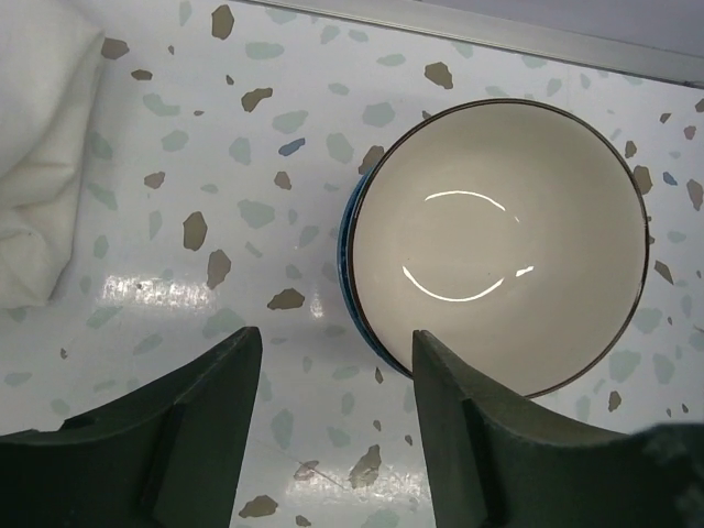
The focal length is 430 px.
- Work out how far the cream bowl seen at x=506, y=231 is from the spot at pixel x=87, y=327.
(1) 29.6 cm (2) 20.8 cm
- (2)
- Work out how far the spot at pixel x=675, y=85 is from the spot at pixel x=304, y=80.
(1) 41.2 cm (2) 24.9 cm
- (2)
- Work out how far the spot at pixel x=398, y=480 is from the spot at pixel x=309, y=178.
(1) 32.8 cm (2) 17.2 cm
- (2)
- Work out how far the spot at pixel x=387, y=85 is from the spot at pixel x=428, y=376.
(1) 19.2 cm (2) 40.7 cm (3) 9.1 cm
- (1)
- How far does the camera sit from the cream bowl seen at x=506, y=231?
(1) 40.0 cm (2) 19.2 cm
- (2)
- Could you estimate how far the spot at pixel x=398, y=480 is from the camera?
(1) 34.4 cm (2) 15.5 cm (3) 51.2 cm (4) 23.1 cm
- (4)
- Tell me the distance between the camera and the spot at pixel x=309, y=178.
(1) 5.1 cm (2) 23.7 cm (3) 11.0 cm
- (2)
